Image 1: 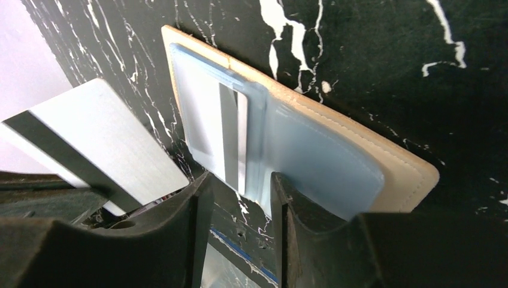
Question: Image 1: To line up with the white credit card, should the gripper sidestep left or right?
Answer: left

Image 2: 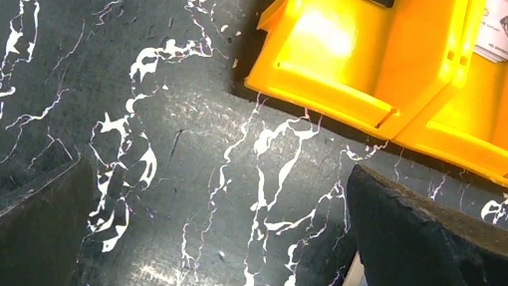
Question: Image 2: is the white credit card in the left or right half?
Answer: right

